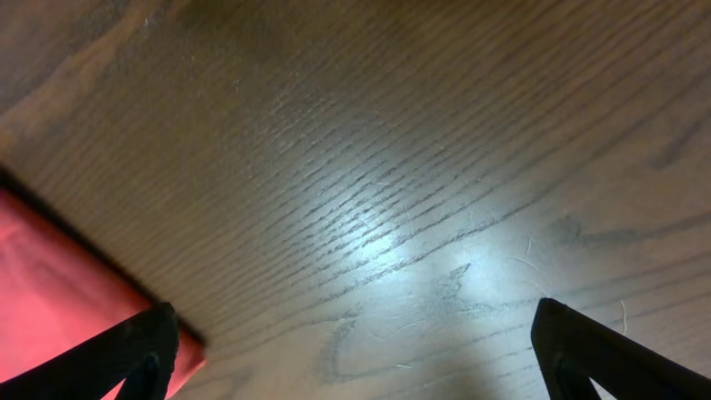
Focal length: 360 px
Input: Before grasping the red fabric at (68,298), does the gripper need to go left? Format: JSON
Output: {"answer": true}
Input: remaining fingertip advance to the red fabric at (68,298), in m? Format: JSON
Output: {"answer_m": 0.100}
